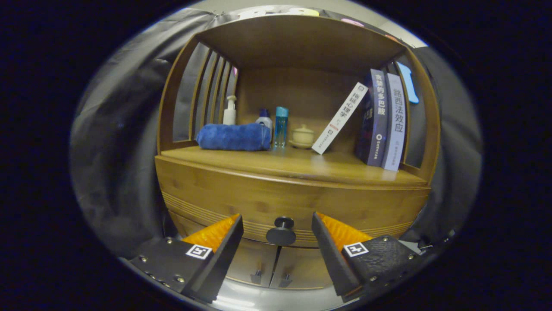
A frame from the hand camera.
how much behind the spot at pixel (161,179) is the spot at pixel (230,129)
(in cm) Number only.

8.3

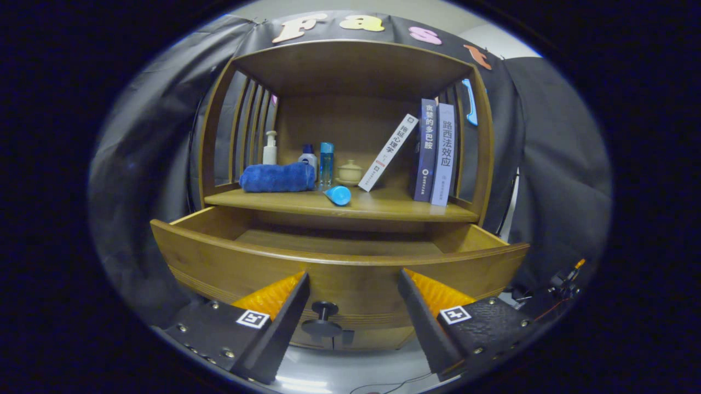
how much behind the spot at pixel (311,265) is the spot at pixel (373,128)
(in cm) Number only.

42.1

